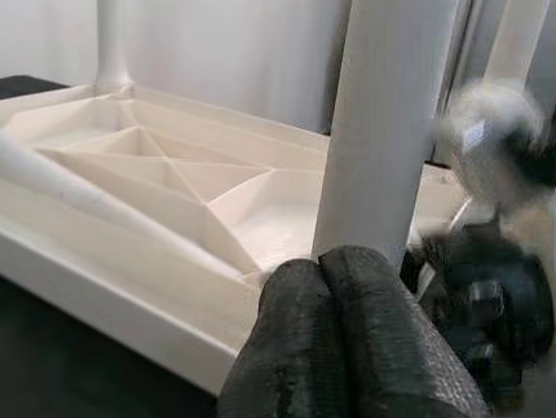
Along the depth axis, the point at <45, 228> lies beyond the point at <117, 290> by 59 mm.
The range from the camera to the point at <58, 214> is 339 mm.
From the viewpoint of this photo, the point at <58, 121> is 532 mm away.
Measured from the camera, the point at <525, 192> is 202 mm away.
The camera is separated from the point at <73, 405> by 250 mm.
